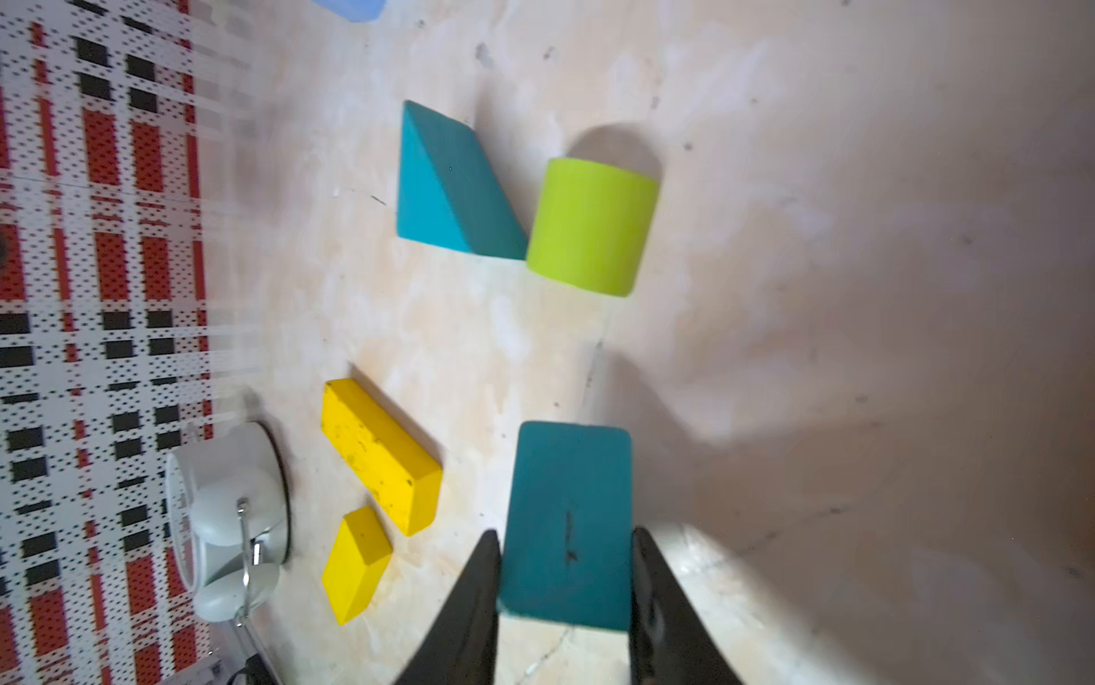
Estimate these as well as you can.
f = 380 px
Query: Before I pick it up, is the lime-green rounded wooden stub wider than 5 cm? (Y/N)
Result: N
